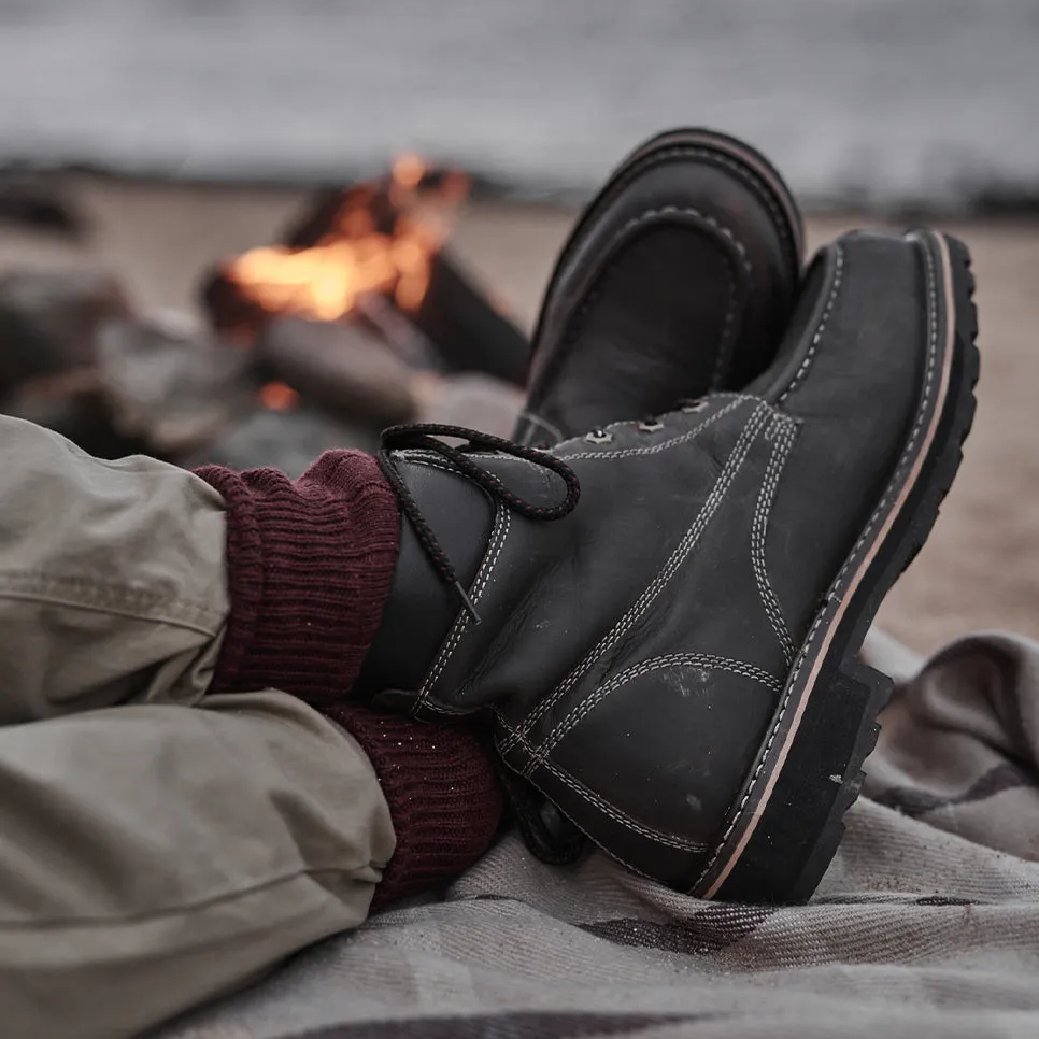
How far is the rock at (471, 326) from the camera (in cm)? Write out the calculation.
Opposite edges: (427, 286), (524, 385)
Actual span ≈ 34.8 cm
Span in pixels = √((524 − 427)² + (385 − 286)²) = 139 px
Focal length ≈ 1130 px
Distance = focal length × actual span / span in pixels = 1130 × 34.8 / 139 = 282.9 cm
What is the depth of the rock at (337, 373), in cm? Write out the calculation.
Opposite edges: (261, 334), (416, 412)
Actual span ≈ 36.5 cm
Span in pixels = √((416 − 261)² + (412 − 334)²) = 174 px
Distance = focal length × actual span / span in pixels = 1130 × 36.5 / 174 = 237.0 cm
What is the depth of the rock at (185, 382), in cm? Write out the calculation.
Opposite edges: (99, 382), (252, 383)
Actual span ≈ 33.2 cm
Span in pixels = √((252 − 99)² + (383 − 382)²) = 153 px
Distance = focal length × actual span / span in pixels = 1130 × 33.2 / 153 = 245.2 cm
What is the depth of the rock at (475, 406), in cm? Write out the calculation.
Opposite edges: (413, 387), (521, 407)
Actual span ≈ 22.3 cm
Span in pixels = √((521 − 413)² + (407 − 387)²) = 110 px
Distance = focal length × actual span / span in pixels = 1130 × 22.3 / 110 = 229.1 cm
